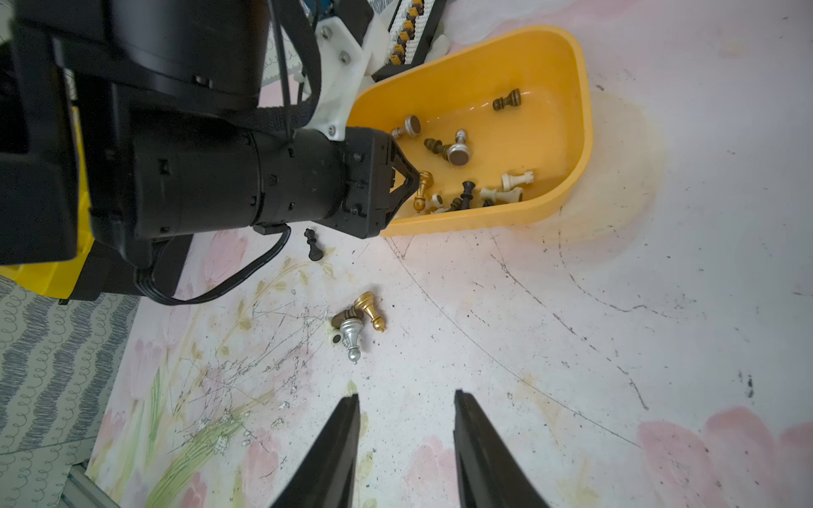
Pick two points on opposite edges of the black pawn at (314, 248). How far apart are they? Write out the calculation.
Real size ~ 4.6 cm
Opposite edges: (311, 229), (317, 261)
Size in the image = sqrt((317 - 311)**2 + (261 - 229)**2) = 33 px
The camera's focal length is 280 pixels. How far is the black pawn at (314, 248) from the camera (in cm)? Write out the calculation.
Distance from the camera = focal length * real size / size in the image = 280 * 4.6 / 33 = 39.0 cm
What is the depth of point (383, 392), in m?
0.290
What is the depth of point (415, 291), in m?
0.305
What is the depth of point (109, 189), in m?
0.117
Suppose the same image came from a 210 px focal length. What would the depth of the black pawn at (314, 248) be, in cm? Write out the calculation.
Distance from the camera = focal length * real size / size in the image = 210 * 4.6 / 33 = 29.3 cm
